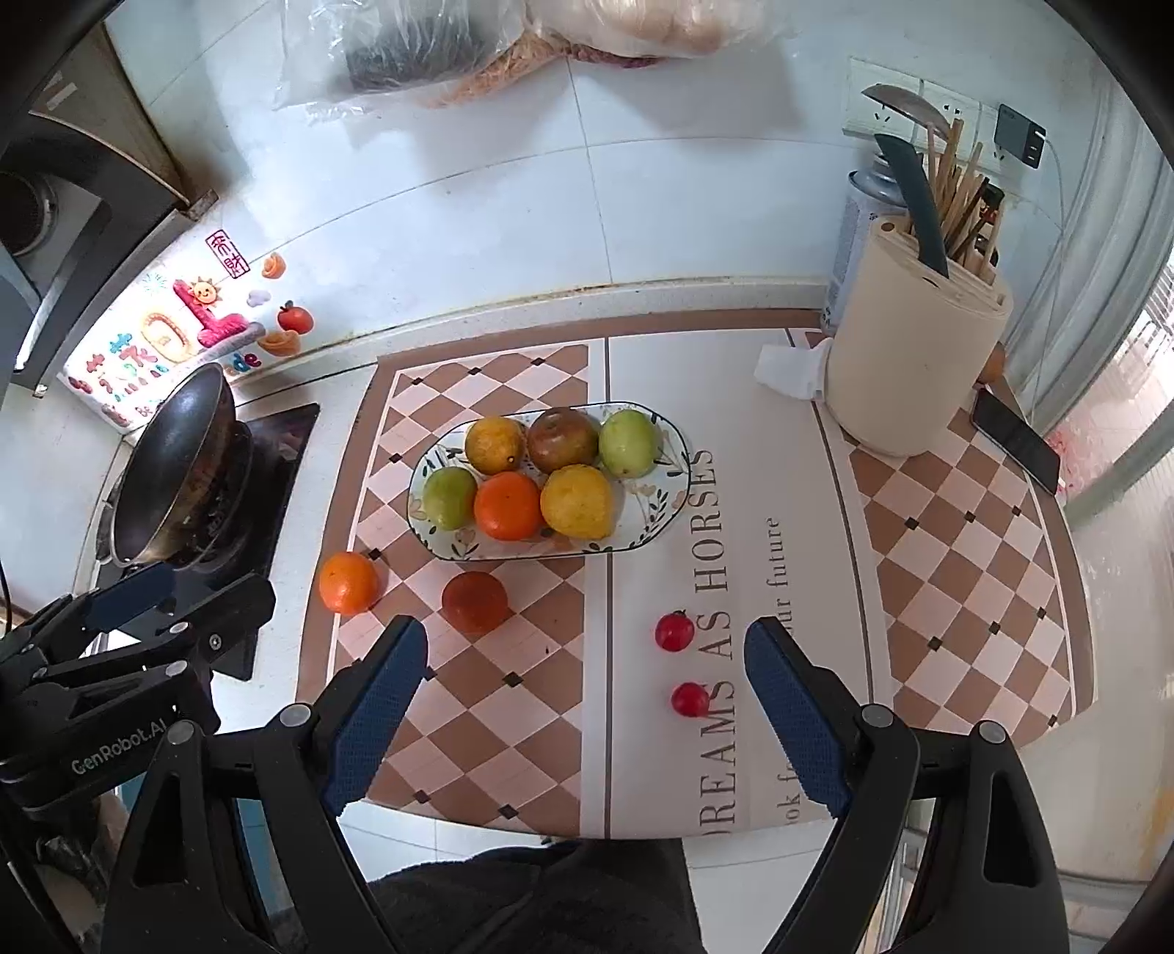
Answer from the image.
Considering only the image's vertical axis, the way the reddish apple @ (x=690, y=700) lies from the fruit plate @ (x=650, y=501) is down.
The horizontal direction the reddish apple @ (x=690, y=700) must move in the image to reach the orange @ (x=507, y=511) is left.
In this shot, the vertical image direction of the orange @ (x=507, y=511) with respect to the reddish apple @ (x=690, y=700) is up.
